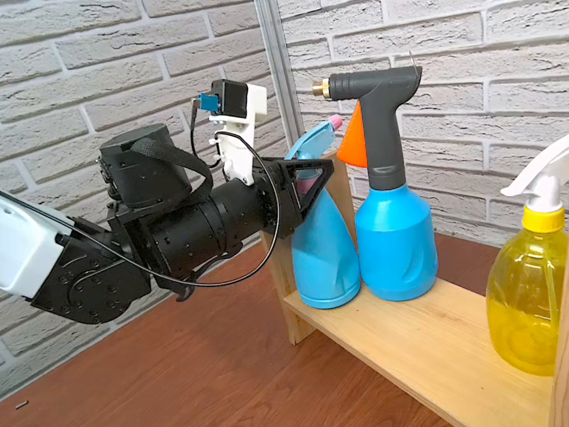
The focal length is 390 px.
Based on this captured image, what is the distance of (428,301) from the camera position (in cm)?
44.4

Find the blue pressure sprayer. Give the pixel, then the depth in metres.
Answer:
(396, 245), 0.422 metres

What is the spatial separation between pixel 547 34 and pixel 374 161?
1.053ft

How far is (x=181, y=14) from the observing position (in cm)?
81.6

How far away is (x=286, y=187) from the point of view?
0.397 metres

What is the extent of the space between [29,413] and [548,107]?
845 mm

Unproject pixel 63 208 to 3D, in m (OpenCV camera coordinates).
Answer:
(-0.368, -0.005, 0.738)

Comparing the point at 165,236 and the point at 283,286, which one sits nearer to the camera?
the point at 165,236

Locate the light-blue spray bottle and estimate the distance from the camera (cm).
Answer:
(324, 257), 45.7 cm

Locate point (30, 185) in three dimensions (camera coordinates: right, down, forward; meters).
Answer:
(-0.400, -0.038, 0.709)

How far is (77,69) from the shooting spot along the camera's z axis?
0.727 metres

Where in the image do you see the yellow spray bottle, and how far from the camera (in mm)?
(526, 305), 304 mm

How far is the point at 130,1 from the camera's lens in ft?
2.501

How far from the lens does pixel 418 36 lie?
64.5 centimetres

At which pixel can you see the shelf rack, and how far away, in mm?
[442,354], 372 mm

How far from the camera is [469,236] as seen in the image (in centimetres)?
71.0

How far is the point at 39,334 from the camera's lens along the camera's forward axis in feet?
2.390

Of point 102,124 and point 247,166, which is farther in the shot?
point 102,124

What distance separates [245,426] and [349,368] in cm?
14.0

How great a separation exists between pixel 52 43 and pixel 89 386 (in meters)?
0.503

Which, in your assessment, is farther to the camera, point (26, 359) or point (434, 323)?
point (26, 359)
